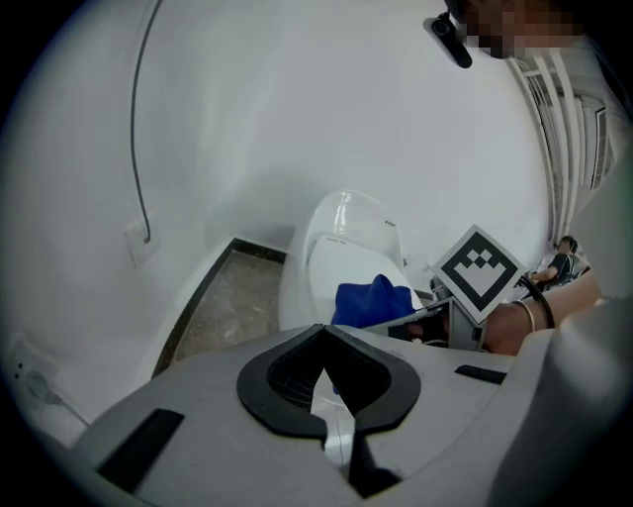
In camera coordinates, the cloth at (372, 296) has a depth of 7.3 in.
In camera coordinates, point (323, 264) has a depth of 14.6 in.
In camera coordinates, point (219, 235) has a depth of 27.9 in.
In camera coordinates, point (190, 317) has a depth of 18.3 in.
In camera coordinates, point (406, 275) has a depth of 46.3 in.
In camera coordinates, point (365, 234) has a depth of 21.9 in.
